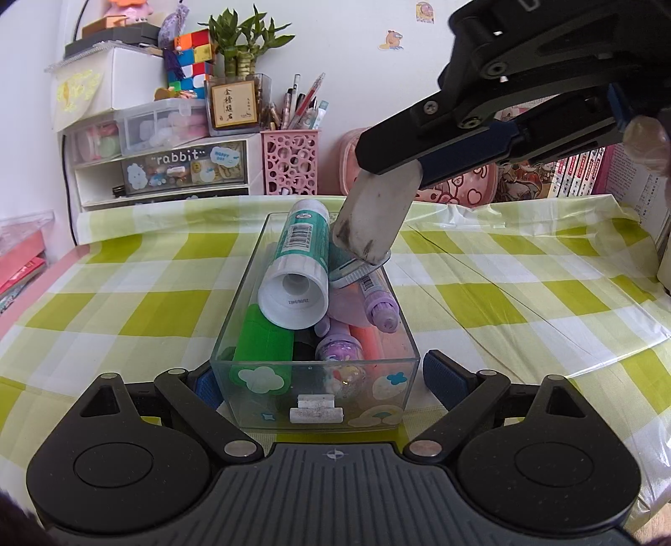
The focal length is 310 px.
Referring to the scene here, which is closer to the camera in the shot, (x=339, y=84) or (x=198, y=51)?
(x=198, y=51)

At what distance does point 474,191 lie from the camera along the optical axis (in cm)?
40.1

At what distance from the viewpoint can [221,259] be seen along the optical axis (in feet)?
0.89

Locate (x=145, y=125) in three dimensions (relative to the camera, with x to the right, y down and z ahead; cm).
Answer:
(-19.8, -16.5, 25.5)

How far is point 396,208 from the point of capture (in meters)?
0.13

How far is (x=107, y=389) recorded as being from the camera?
77 millimetres

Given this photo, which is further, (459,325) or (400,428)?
(459,325)

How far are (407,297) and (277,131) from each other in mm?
276

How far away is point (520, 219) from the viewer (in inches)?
13.58

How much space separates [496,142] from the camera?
4.46 inches

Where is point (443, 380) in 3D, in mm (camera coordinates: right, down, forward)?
(45, 40, 118)

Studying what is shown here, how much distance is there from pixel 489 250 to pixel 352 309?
22.6cm

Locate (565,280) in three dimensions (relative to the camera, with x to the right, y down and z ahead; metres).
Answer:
(0.228, -0.002, 0.249)

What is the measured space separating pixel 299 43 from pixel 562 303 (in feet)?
1.52

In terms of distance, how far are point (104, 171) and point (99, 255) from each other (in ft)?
0.35

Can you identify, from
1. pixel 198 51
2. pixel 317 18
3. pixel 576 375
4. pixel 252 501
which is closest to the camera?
pixel 252 501

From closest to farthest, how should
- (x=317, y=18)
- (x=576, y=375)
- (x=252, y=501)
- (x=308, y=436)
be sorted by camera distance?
(x=252, y=501) → (x=308, y=436) → (x=576, y=375) → (x=317, y=18)

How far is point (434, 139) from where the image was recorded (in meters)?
0.09

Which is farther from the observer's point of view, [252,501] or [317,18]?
[317,18]

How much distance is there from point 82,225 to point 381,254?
12.64 inches

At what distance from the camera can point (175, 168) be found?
0.950 feet

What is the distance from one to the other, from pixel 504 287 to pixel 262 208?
0.798 ft

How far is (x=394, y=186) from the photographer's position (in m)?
0.12
